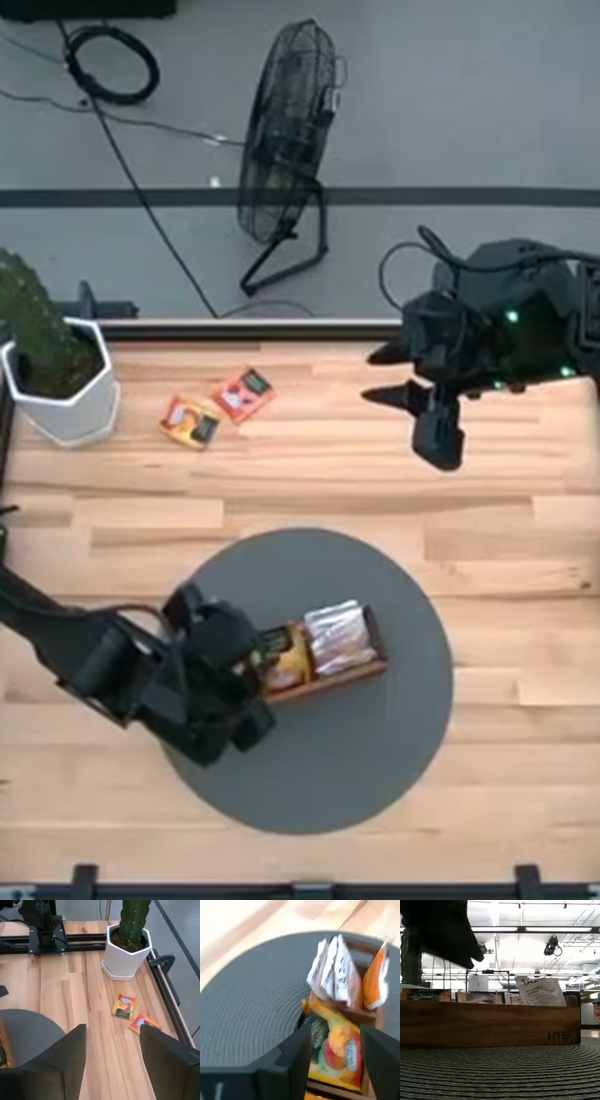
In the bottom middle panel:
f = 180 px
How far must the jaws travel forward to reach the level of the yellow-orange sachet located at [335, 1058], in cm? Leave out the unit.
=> 3.5
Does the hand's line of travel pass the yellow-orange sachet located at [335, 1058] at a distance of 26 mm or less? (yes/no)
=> No.
